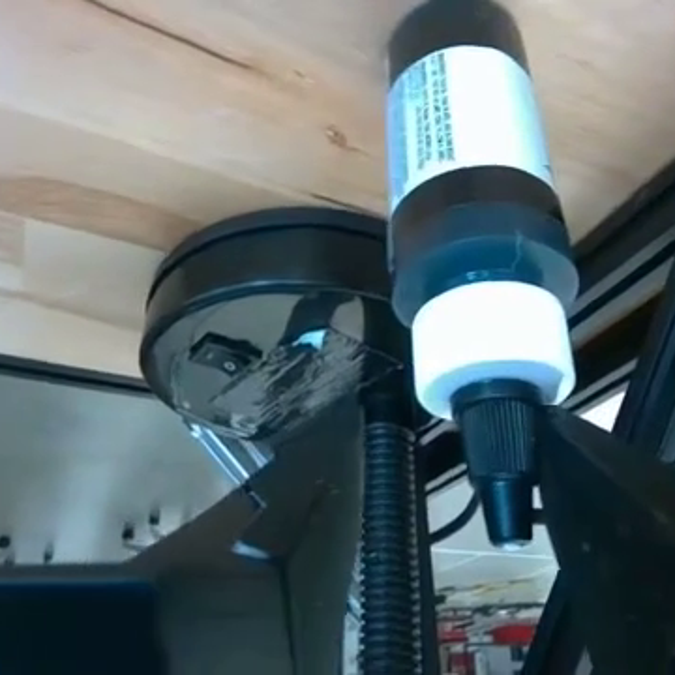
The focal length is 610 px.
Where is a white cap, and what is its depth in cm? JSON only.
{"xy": [488, 329], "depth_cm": 10.3}
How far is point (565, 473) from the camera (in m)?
0.09
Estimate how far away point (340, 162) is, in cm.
18.4
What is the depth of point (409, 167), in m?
0.12
